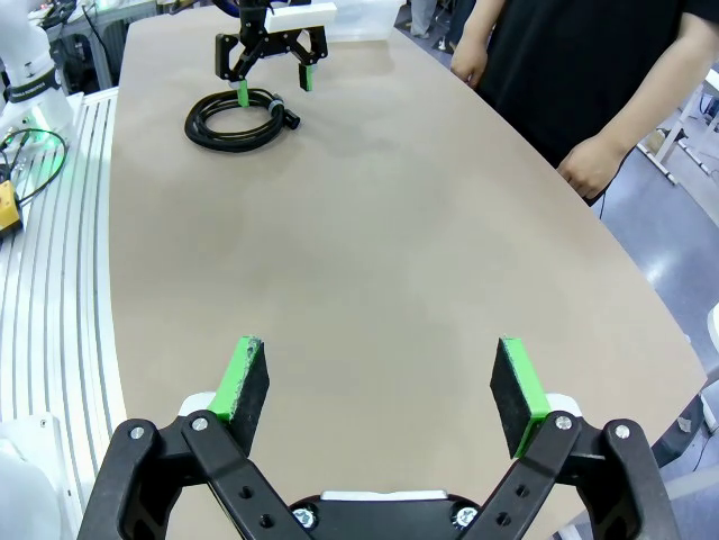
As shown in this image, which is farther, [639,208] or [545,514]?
[639,208]

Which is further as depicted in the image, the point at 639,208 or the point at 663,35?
the point at 639,208

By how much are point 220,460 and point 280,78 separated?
64.5 cm

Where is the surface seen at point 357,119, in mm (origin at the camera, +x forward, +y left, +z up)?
(545, 4, 227)

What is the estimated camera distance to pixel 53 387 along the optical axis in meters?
0.41

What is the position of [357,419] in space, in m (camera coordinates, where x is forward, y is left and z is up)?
(0.307, 0.002, -0.108)

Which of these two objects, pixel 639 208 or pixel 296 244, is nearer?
pixel 296 244

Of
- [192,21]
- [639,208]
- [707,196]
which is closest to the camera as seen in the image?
[192,21]

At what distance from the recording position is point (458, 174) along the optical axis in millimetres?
499

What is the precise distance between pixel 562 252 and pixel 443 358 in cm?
21.9

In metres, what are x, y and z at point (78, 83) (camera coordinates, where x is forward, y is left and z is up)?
(1.858, 1.742, 1.213)

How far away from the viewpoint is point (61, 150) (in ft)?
2.17

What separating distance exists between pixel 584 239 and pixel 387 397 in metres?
0.34

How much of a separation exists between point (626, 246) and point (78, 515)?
2.34 meters

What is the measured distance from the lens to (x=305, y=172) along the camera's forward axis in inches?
18.32

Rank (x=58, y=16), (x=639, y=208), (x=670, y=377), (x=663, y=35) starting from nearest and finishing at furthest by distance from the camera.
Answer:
1. (x=670, y=377)
2. (x=663, y=35)
3. (x=58, y=16)
4. (x=639, y=208)

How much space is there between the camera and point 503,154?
545 mm

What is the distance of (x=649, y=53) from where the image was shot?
46.2 centimetres

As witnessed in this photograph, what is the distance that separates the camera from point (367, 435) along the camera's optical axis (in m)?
0.30

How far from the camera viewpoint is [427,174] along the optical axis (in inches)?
19.34

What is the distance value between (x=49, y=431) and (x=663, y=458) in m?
1.28

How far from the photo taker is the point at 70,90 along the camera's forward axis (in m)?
1.82

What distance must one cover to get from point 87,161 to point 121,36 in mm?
1852
